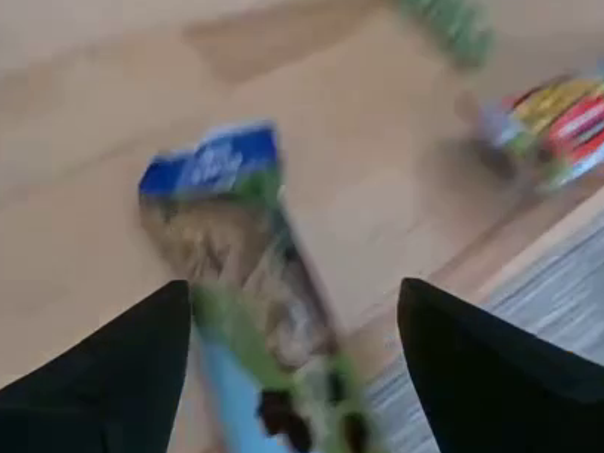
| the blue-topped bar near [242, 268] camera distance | 122 millimeters |
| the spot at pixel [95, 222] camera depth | 128 millimeters |
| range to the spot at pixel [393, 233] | 151 millimeters |
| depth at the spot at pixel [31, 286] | 116 millimeters |
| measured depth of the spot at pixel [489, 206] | 166 millimeters |
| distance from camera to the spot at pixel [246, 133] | 143 millimeters |
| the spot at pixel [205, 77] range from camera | 160 millimeters |
